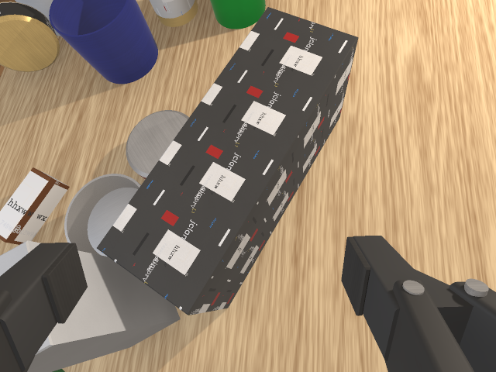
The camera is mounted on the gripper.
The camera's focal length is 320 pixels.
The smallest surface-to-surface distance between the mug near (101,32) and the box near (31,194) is 0.144 meters.
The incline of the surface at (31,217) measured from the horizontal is 90°.
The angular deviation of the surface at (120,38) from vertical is 3°.
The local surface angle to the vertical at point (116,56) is 4°.
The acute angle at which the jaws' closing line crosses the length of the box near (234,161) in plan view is 57°.
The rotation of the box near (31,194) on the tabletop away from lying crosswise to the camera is 61°.
